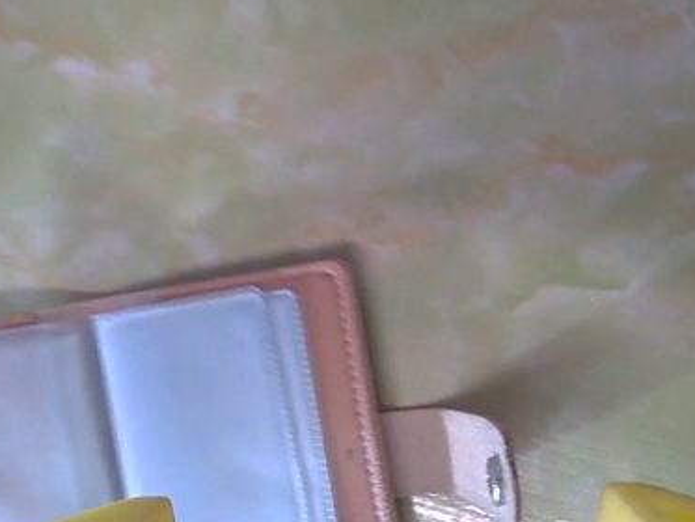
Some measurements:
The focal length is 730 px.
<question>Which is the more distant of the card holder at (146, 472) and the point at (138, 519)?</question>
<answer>The card holder at (146, 472)</answer>
